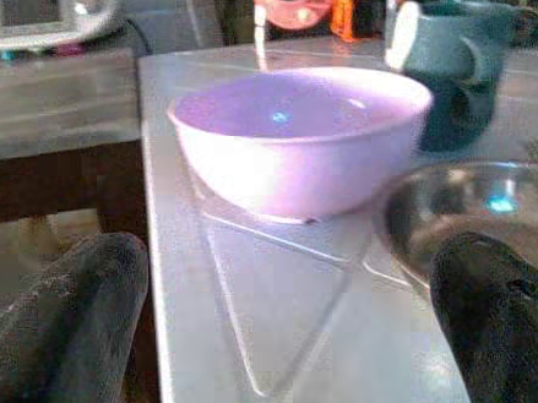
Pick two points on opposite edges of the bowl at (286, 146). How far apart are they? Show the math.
Physical span ≈ 12.1 cm
Opposite edges: (186, 157), (419, 132)
Span in the image = √((419 - 186)² + (157 - 132)²) = 234 px
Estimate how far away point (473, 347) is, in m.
0.083
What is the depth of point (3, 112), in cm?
51.6
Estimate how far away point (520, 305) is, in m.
0.072
